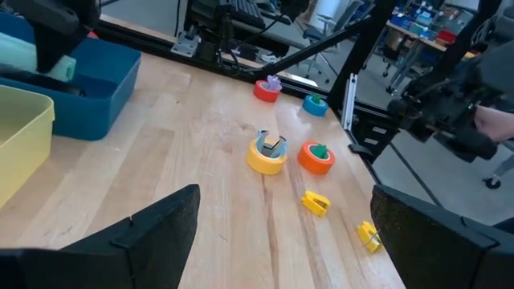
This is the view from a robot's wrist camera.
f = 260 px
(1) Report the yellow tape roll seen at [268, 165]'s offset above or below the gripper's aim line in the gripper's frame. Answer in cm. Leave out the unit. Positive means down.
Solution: 10.4
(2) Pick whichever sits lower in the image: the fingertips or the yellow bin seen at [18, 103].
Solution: the fingertips
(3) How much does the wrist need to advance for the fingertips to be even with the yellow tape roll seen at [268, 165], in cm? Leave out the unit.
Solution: 26.3
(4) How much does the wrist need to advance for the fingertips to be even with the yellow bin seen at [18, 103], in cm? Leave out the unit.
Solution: 17.5
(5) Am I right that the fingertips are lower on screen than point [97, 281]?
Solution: no
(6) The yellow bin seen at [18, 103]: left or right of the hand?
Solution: left
